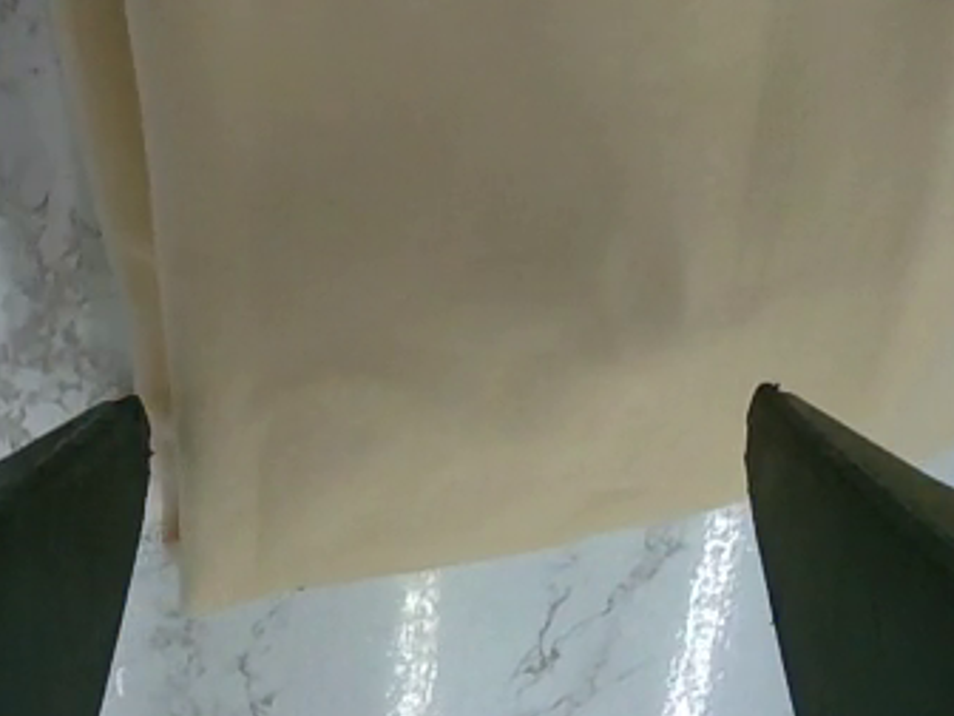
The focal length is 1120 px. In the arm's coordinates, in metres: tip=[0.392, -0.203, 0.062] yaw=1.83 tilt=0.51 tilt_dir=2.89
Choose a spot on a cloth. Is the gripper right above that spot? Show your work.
Cloth: pixel (614, 12)
Going straight down, the gripper lands at: (387, 311)
Error right in the image ≈ 0.038 m
Error up in the image ≈ 0.046 m
Image right, in the arm's axes = (cos(yaw), sin(yaw)) = (cos(1.83), sin(1.83)) = (-0.256, 0.967)
Image up, in the arm's axes = (-sin(yaw), cos(yaw)) = (-0.967, -0.256)
Move = error right × image right + error up × image up = 0.038 × (-0.256, 0.967) + 0.046 × (-0.967, -0.256) = (-0.054, 0.025) m
Goal = tip + move = (0.392, -0.203) + (-0.054, 0.025) = (0.338, -0.178) m
Length of the move = √((-0.054)² + 0.025²) = 0.060 m
Lined up (within 0.02 m)? 0.060 ≥ 0.02, so no
